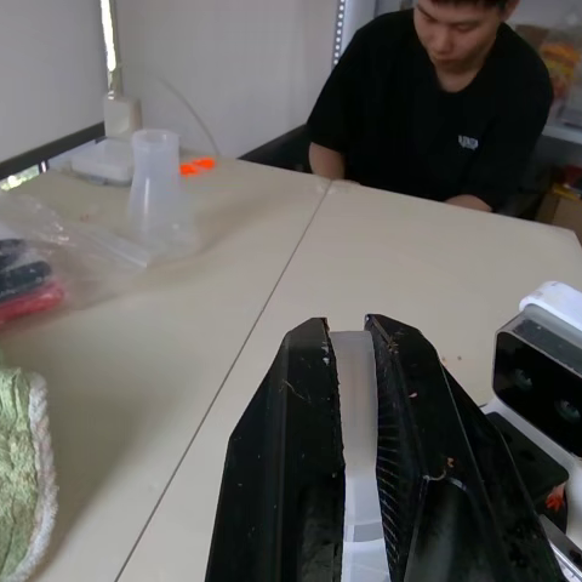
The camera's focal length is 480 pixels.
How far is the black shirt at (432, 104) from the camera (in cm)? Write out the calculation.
True size ≈ 44.5 cm
Edge pixels: (327, 83), (542, 127)
Size in the image = √((542 − 327)² + (127 − 83)²) = 219 px
Depth = focal length × true size ÷ size in the image = 480 × 44.5 ÷ 219 = 97.5 cm
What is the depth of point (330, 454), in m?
0.061
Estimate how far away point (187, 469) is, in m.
0.328
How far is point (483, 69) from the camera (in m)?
0.906
